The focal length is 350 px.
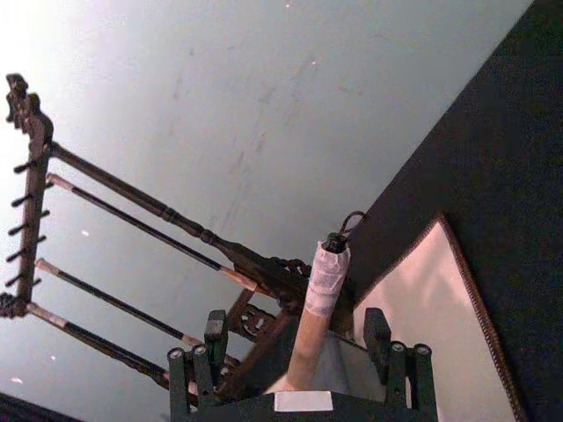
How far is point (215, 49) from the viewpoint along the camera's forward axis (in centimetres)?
39.5

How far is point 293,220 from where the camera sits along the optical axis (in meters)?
0.494

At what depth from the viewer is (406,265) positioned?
11.29 inches

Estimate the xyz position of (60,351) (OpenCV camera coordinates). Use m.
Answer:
(-0.506, 0.323, 0.792)

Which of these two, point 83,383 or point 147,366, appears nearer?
point 147,366

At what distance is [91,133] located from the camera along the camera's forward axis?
48.0 cm

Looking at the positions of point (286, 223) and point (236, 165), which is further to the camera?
point (286, 223)

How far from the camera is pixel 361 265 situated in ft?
1.266

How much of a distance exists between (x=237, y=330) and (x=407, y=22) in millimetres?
370

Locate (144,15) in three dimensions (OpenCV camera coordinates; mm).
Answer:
(-153, -223, 390)

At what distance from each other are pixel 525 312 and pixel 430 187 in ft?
0.574

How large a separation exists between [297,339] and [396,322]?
0.129 metres

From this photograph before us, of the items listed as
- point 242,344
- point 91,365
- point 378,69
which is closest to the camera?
point 378,69

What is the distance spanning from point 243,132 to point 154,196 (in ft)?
0.584

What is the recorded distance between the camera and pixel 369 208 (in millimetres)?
463

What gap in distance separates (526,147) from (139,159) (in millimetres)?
446

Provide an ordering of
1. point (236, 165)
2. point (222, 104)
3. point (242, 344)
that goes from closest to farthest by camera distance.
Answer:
point (222, 104) → point (236, 165) → point (242, 344)

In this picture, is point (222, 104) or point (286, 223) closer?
point (222, 104)

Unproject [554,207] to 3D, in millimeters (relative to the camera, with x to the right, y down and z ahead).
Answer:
(148, -2, 184)

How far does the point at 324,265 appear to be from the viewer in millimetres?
142

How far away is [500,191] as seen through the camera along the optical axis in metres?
0.230

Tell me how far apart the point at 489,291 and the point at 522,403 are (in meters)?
0.063

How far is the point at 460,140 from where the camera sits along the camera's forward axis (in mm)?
316
